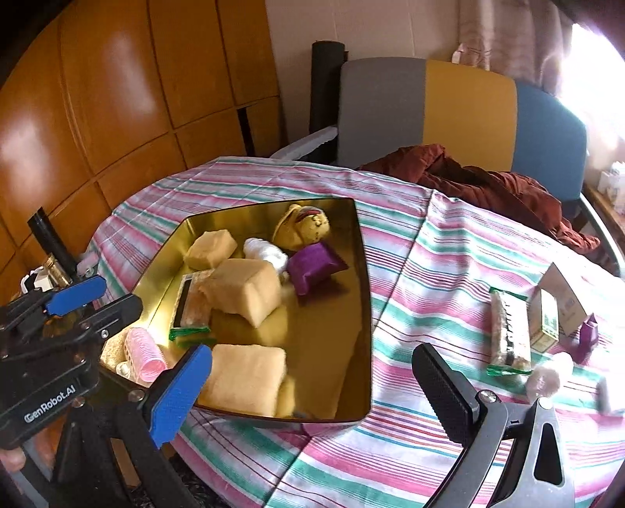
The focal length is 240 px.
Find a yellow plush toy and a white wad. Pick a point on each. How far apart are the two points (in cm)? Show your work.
Yellow plush toy: pixel (307, 226), depth ~ 28.9 cm
White wad: pixel (263, 250), depth ~ 28.2 cm
Difference in the image plane ~ 5.9 cm
Depth difference = 28.9 - 28.2 = 0.7 cm
Distance = sqrt(difference in the image plane**2 + depth difference**2) = sqrt(5.9**2 + 0.7**2) = 5.9 cm
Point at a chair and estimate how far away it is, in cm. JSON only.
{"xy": [464, 105], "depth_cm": 58.3}
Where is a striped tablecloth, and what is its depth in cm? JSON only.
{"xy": [410, 273], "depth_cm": 27.7}
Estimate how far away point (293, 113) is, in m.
1.246
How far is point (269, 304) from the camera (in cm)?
25.0
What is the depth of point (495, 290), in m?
0.220
